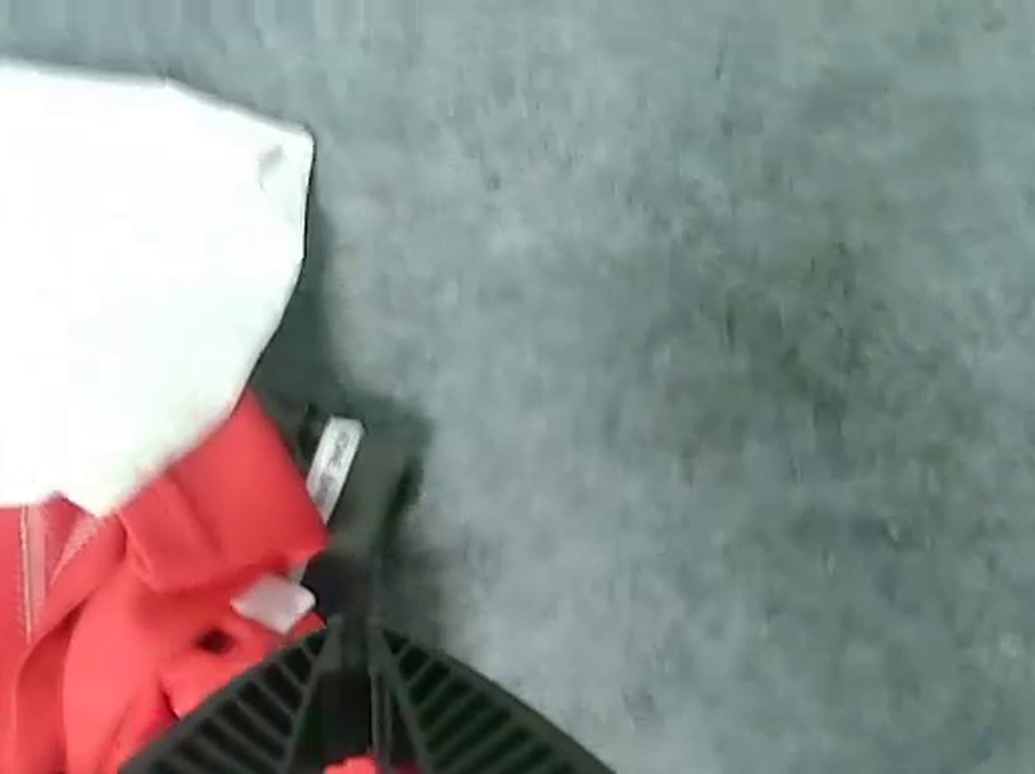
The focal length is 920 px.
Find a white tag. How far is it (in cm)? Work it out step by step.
Location: (273, 603)
Opposite edges: (248, 588), (304, 616)
Apparent size = √((304 − 248)² + (616 − 588)²) = 63 px
Physical size ≈ 1.4 cm
Depth = focal length × physical size / apparent size = 920 × 1.4 / 63 = 20.4 cm
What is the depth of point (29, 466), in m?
0.199
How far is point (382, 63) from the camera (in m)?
0.246
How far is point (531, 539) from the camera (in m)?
0.259
